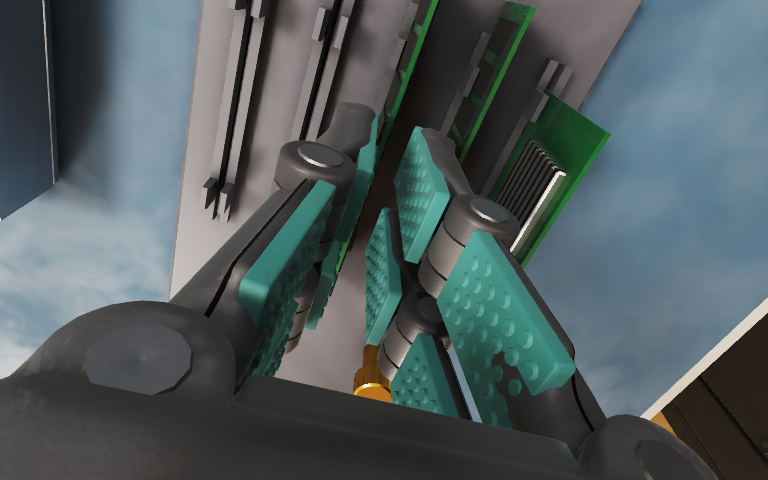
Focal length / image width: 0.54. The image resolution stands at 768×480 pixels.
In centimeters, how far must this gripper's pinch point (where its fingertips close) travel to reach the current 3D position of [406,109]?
6.3

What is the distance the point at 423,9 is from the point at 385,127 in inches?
1.47

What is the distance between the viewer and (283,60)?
16.2 centimetres

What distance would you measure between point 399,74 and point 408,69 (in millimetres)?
16

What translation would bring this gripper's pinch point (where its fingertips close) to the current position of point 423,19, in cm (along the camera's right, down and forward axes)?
(1.6, -5.9, 0.1)

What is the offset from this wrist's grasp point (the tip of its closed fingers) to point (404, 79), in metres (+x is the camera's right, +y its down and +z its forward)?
(0.010, -0.043, 0.007)

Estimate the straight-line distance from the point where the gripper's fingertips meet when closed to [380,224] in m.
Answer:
0.02

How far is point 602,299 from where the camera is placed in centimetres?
23.3

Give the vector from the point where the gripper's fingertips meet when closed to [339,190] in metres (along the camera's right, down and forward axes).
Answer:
(-0.005, -0.001, -0.046)

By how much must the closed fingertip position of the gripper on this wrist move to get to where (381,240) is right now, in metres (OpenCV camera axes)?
(0.003, 0.008, 0.005)

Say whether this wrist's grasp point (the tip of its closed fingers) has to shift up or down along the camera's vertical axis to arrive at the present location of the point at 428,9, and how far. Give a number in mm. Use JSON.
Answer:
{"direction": "up", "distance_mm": 60}

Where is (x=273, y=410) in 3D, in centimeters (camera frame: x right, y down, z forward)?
(-1.0, 1.6, 4.0)

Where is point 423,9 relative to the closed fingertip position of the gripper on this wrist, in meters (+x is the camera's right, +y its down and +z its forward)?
(0.016, -0.062, 0.000)

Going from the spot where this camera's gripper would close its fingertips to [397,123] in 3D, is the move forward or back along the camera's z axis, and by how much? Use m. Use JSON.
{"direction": "forward", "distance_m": 0.046}

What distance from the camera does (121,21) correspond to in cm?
16.0

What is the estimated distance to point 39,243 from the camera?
0.693ft

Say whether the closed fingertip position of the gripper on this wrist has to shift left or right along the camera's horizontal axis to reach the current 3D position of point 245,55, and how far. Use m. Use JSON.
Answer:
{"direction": "left", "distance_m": 0.048}

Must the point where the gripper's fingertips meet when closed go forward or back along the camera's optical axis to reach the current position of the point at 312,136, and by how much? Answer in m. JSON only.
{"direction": "forward", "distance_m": 0.043}

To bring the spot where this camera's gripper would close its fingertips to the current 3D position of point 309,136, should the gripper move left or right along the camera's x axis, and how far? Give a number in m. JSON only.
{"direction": "left", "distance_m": 0.026}
